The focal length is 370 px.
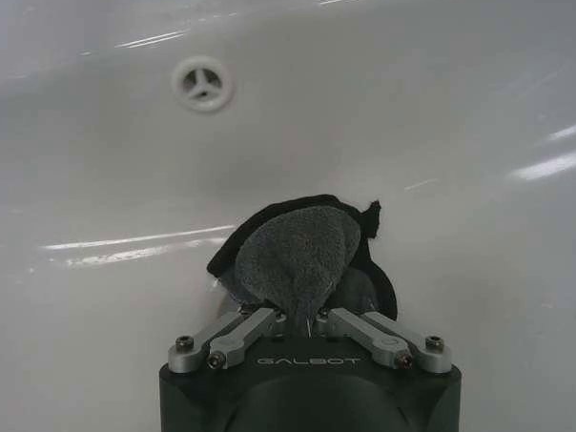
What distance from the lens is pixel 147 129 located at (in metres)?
0.202

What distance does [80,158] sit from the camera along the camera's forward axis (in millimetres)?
206

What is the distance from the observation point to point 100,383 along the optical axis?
22.4 centimetres

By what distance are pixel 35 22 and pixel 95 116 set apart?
0.167 feet

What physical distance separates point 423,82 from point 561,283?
0.474 feet

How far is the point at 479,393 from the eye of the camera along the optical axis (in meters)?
0.216

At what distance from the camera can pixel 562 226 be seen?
22.5 cm

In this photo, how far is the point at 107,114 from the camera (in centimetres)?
19.6

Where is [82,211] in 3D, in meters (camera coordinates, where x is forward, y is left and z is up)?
(0.223, 0.126, 0.003)

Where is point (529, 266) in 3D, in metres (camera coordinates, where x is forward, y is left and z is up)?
(0.226, -0.146, -0.031)

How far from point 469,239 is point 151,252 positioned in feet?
0.658

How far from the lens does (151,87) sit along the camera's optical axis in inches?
7.56

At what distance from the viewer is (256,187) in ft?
0.747

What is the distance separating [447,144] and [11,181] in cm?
25.6

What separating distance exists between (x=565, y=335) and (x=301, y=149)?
18.7 cm

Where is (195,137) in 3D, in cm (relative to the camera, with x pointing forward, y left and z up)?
(20.8, 5.3, 4.4)

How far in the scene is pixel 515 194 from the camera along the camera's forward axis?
0.229 meters

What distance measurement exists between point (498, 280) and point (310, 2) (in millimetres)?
191
